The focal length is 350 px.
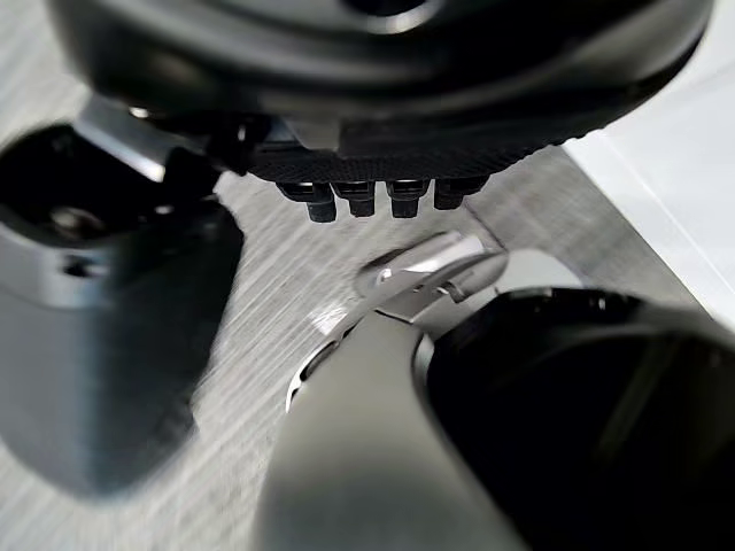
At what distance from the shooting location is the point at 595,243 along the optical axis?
1.839ft

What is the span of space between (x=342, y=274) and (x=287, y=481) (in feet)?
1.734

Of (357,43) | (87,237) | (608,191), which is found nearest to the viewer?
(357,43)

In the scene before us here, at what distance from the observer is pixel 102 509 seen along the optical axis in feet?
2.388

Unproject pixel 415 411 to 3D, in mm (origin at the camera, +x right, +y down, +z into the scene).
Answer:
(11, 33, 87)

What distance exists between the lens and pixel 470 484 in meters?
0.070

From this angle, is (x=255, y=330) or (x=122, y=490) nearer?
(x=122, y=490)

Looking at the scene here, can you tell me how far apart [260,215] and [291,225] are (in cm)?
5.2

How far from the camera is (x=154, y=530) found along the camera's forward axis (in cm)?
72.7

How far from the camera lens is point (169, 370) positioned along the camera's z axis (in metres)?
0.082

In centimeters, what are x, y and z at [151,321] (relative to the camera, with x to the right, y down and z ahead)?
(-4.1, 0.8, 6.5)

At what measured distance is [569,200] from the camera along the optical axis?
551 mm

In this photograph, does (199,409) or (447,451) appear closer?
(447,451)

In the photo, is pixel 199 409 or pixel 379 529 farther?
pixel 199 409

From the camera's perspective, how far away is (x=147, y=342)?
0.212ft

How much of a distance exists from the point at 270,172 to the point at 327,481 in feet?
0.219

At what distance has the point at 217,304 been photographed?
0.090 meters

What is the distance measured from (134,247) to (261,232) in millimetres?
528

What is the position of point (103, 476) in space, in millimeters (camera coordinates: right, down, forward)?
(-71, 52, 92)

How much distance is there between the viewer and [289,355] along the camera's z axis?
0.625 m

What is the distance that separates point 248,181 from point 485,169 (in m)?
0.535

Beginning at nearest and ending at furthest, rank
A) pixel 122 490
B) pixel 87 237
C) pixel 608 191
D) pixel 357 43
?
1. pixel 357 43
2. pixel 87 237
3. pixel 122 490
4. pixel 608 191
